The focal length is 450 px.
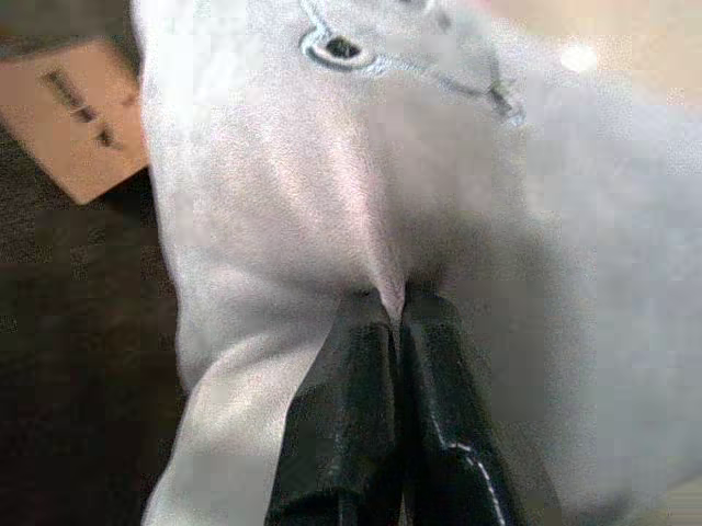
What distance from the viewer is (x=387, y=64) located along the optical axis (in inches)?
4.55

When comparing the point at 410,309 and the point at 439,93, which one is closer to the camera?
the point at 410,309

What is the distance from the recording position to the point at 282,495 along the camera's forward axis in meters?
0.057

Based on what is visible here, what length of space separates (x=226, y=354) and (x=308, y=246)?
0.107 ft

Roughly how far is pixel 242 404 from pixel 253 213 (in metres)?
0.040

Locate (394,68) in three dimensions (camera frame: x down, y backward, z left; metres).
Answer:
(-0.051, -0.116, -0.010)

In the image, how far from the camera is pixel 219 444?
9.1 centimetres

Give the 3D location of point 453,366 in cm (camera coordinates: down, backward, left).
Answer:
(1.6, -6.8, -1.5)

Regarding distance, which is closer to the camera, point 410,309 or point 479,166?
point 410,309

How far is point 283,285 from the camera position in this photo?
0.096 meters

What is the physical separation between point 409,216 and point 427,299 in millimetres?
21

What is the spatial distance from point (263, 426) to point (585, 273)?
9.3cm

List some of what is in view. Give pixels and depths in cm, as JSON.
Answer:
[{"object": "grey pillow", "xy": [328, 207], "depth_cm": 9.2}]

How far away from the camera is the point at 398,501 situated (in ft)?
0.203

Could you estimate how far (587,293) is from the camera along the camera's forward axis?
12.1 cm

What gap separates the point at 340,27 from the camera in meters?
0.116

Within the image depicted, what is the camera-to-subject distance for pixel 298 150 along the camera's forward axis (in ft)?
0.315
